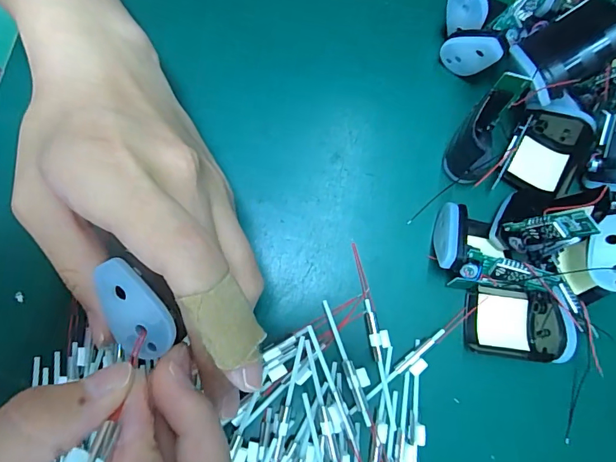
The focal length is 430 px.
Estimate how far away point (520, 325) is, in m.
0.19
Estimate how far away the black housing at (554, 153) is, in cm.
22.1
